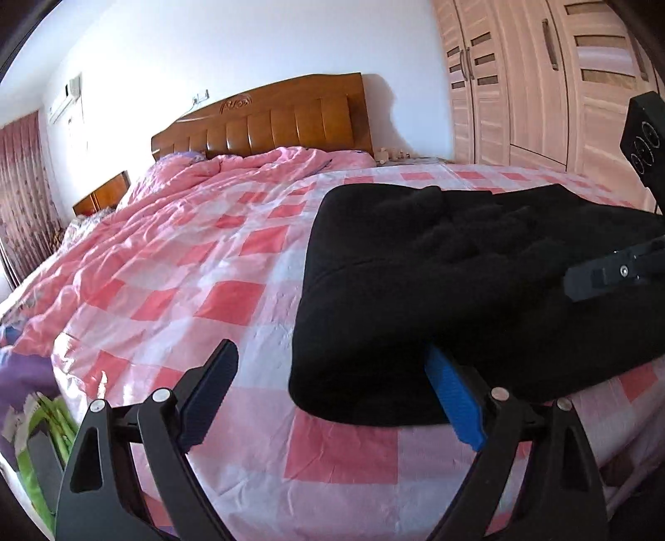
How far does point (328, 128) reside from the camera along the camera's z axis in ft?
4.73

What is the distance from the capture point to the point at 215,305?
0.22m

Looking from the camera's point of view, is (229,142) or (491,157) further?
(229,142)

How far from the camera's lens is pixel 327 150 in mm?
1507

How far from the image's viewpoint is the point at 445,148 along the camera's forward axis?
156.8 centimetres

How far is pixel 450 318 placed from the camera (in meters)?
0.10

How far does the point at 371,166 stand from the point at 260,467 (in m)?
1.35

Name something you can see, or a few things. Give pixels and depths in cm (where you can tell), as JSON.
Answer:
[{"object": "rumpled pink quilt", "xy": [200, 183]}, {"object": "pink checked bed sheet", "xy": [216, 266], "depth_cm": 27.9}, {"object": "wardrobe", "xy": [540, 83]}, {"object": "wooden headboard", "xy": [270, 121], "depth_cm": 145.8}, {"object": "black pants", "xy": [437, 283]}]

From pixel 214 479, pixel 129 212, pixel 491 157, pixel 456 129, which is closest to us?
pixel 214 479

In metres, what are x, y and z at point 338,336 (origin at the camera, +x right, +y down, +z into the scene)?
(0.003, 0.027, 0.107)

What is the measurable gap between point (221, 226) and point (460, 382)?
16.38 inches

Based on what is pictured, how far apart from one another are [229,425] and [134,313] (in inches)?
7.77

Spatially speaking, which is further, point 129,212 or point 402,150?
point 402,150

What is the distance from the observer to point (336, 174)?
1.741 feet

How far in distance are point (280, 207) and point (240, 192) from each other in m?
0.17

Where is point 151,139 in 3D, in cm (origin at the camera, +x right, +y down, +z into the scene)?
(-157.3, -117.5, 159.4)

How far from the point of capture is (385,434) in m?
0.11

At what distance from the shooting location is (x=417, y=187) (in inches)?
15.45
